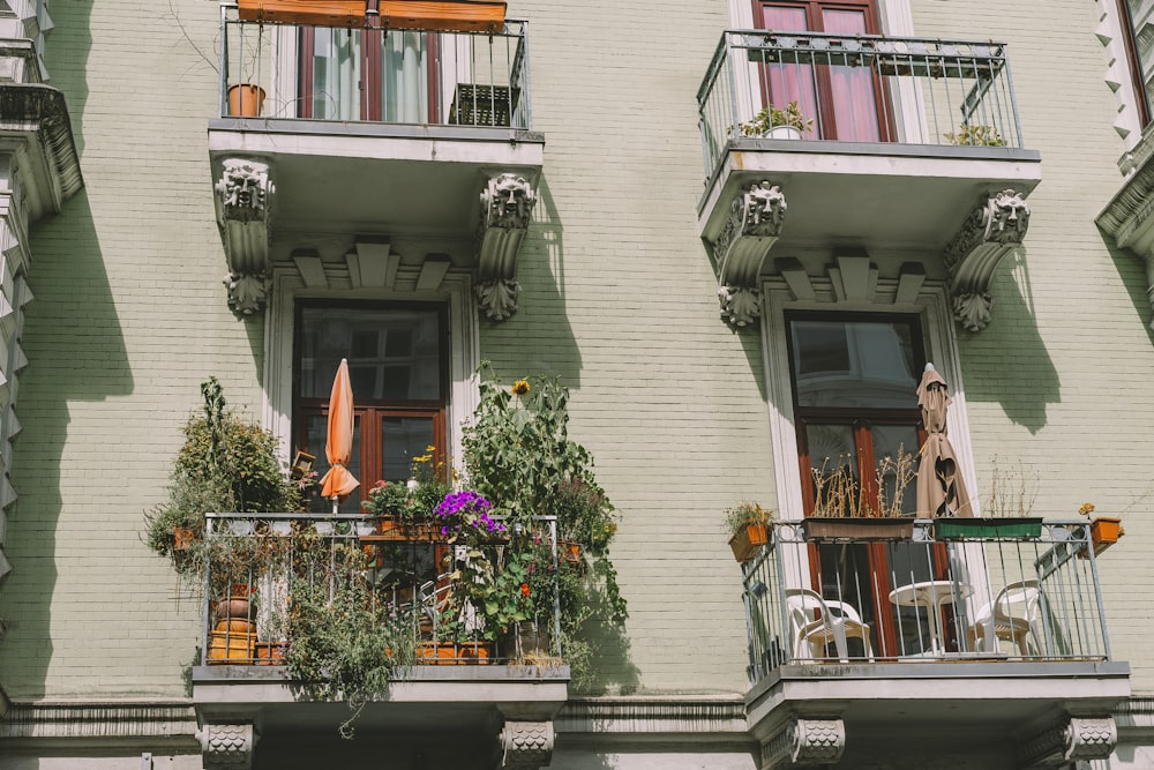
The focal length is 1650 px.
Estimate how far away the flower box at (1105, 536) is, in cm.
1242.2
